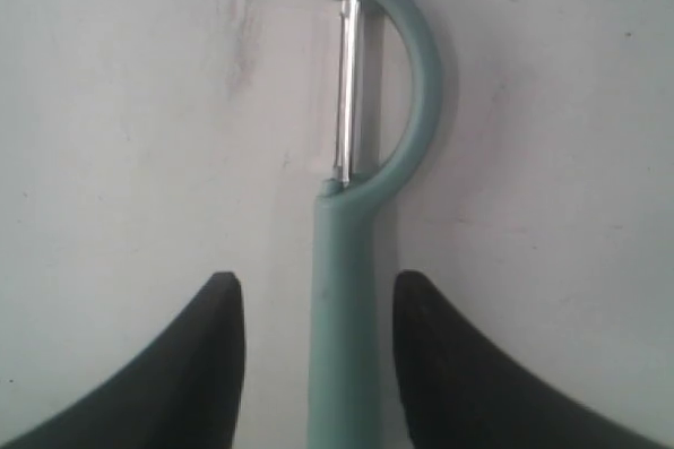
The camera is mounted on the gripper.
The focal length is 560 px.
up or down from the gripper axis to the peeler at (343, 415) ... down
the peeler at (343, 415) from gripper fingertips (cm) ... 5.7
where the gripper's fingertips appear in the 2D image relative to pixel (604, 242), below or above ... below
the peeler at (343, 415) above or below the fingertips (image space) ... below
